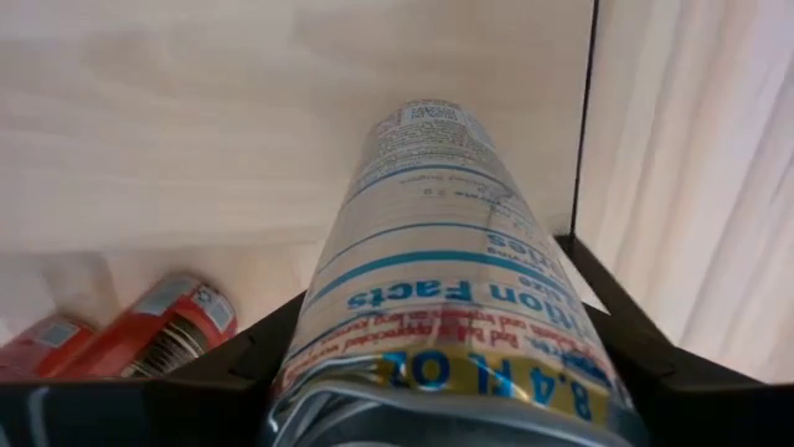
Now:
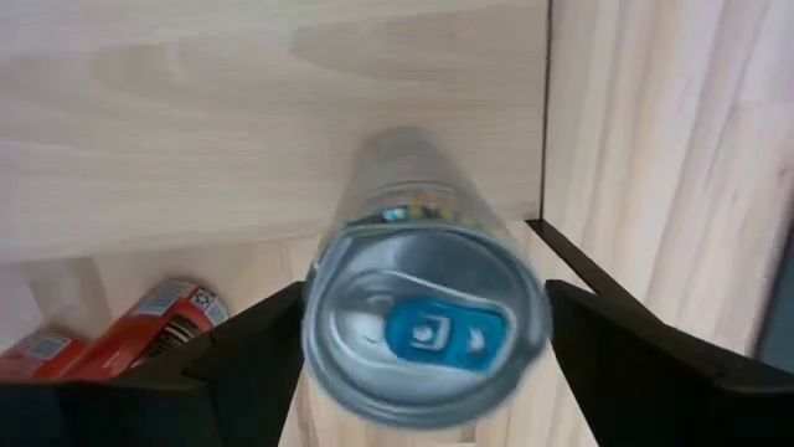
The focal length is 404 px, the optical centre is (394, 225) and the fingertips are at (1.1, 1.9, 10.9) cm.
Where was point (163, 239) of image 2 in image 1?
[161, 238]
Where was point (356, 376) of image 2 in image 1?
out of view
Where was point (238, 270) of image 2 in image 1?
[244, 270]
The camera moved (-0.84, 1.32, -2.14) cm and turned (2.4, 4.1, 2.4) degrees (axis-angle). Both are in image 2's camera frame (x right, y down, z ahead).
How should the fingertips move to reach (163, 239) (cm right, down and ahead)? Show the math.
Same point in image 1: (161, 238)
Lens distortion: small
Without the rotation = (161, 238) rotated by (-2.4, -4.1, -2.4) degrees = (121, 267)
Parallax in x = 121 - 163 = -42 px
Pixels from centre = 121 - 394 = -273 px
Depth = (focal length * move right - pixels from centre * move ahead) / parallax = (404 * (-0.84) - (-273) * (-2.14)) / (-42) = (-339.36 - 584.22) / (-42) = -923.58 / (-42) = 22.0 cm
Right of the camera = (x - centre x) * depth / focal length = (163 - 394) * 22.0 / 404 = -12.6 cm
Down from the camera = (y - centre y) * depth / focal length = (239 - 225) * 22.0 / 404 = 0.8 cm
From the fingertips = (right, down, depth) - fingertips = (-12.6, 0.8, 22.0) - (1.1, 1.9, 10.9) = (-13.7, -1.1, 11.1) cm
Between the fingers? no
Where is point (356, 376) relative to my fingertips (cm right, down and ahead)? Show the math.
Same point in image 1: out of view, so can't triangulate
Depth ~ 9.2 cm
Right of the camera = (x - centre x) * depth / focal length = (356 - 394) * 9.2 / 404 = -0.9 cm
Down from the camera = (y - centre y) * depth / focal length = (376 - 225) * 9.2 / 404 = 3.4 cm
From the fingertips = (right, down, depth) - fingertips = (-0.9, 3.4, 9.2) - (1.1, 1.9, 10.9) = (-2.0, 1.5, -1.7) cm
Between the fingers? yes
